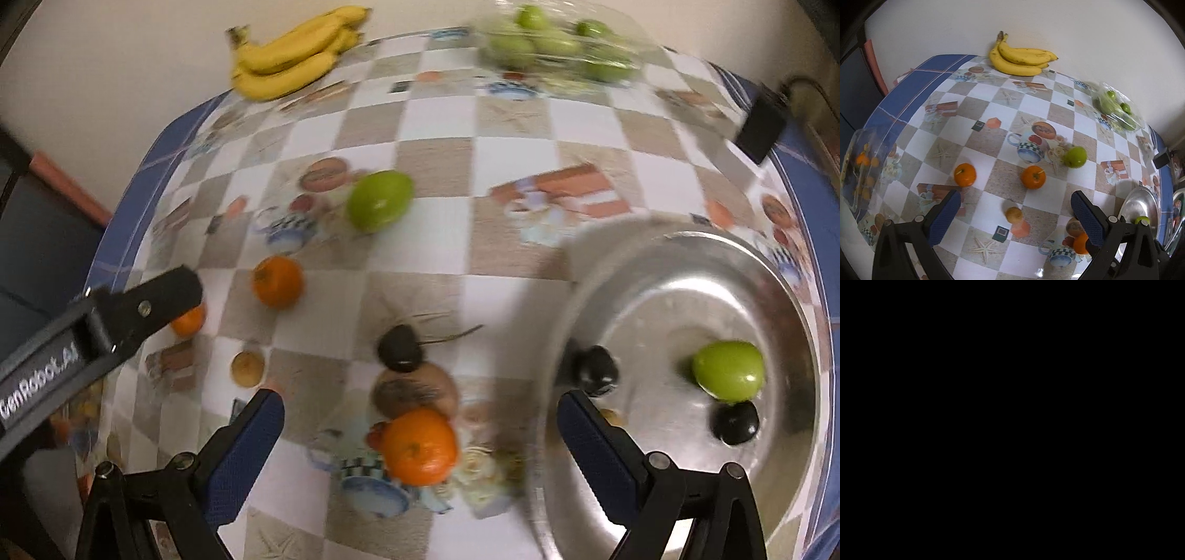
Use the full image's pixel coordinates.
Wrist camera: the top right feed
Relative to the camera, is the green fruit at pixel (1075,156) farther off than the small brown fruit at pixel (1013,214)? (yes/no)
yes

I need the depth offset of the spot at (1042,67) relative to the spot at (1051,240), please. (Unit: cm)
18.5

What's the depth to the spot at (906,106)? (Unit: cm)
26.6

